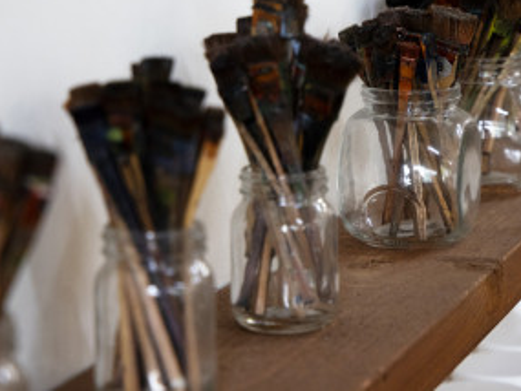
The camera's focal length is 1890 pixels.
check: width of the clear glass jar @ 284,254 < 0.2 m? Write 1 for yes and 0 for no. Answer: 1
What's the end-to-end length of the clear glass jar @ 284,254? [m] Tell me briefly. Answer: 0.13 m.
